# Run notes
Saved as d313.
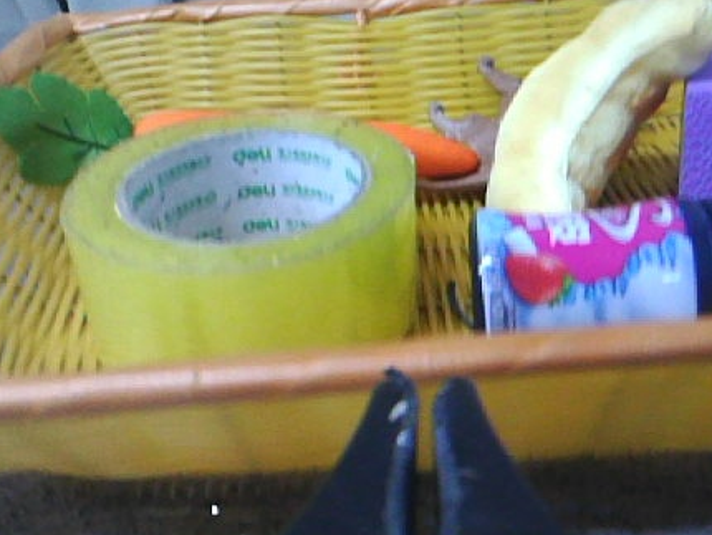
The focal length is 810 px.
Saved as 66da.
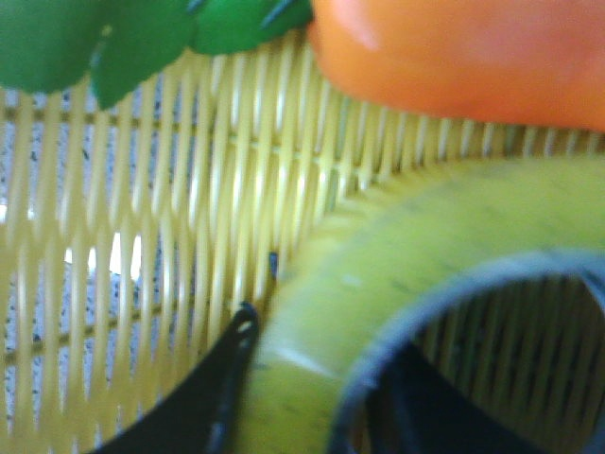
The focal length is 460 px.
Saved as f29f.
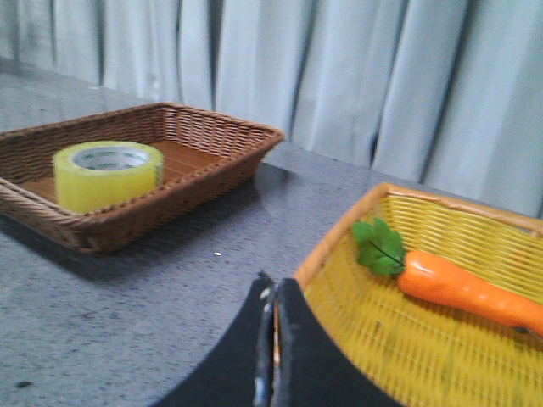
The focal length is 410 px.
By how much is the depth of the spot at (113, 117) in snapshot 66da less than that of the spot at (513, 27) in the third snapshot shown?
418 mm.

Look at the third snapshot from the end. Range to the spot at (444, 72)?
403 mm.

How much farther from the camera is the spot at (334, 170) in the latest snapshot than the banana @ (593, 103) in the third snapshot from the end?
358 mm.

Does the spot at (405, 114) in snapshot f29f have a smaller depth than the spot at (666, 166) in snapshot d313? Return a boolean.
False

